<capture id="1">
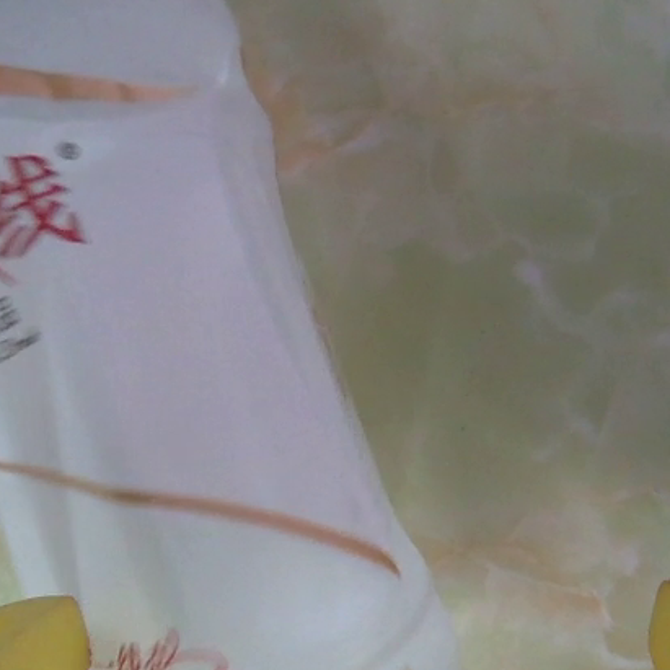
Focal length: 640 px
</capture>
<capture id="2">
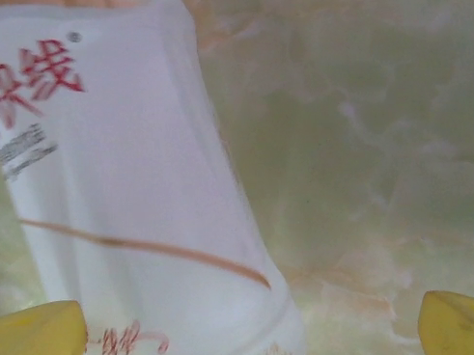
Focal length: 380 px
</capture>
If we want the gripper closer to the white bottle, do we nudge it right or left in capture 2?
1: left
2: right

1: left

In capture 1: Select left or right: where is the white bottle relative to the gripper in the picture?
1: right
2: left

2: left

